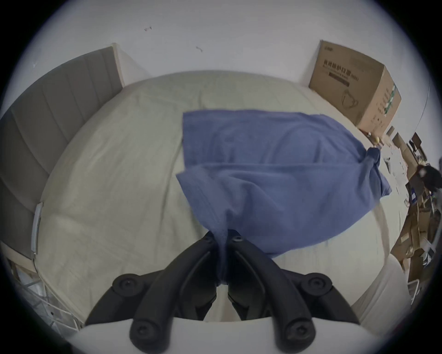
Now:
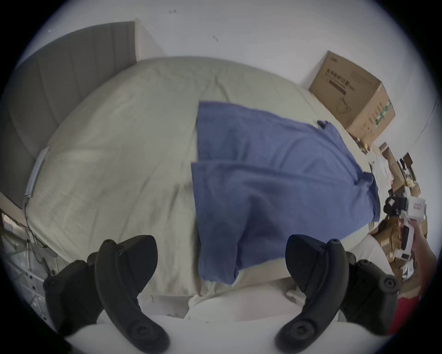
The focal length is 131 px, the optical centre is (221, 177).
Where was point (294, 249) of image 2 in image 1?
on the gripper
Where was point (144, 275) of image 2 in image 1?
on the gripper
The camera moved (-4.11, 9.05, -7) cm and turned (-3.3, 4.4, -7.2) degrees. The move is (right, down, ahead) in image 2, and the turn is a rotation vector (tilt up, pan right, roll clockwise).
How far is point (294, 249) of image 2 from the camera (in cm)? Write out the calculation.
Match in image 1: it moves with the camera, so can't triangulate
Estimated depth ≈ 7.2 cm
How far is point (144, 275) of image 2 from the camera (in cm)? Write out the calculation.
Match in image 1: it moves with the camera, so can't triangulate
Estimated depth ≈ 6.0 cm
